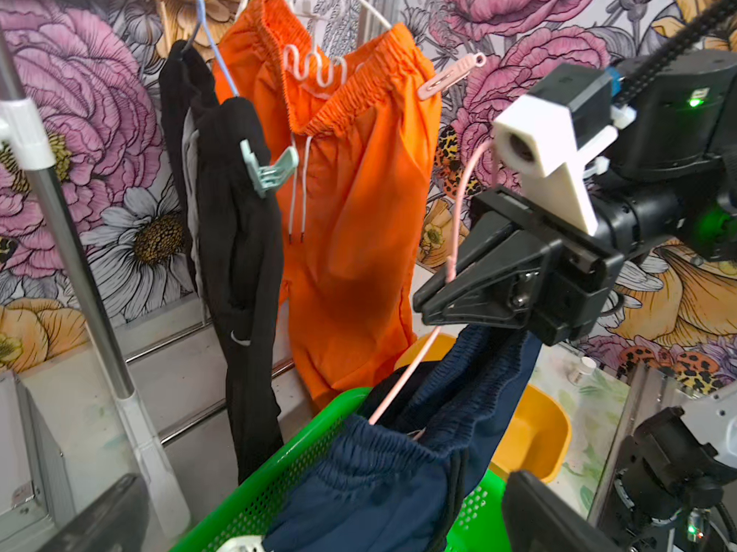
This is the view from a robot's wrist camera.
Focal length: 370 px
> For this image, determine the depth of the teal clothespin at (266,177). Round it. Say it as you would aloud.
twenty-six centimetres
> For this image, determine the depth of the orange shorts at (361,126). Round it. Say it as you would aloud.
forty-three centimetres
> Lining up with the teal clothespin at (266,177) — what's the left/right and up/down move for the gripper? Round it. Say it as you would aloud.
left four centimetres and up four centimetres
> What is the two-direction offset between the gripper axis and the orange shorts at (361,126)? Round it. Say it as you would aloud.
right four centimetres and up five centimetres
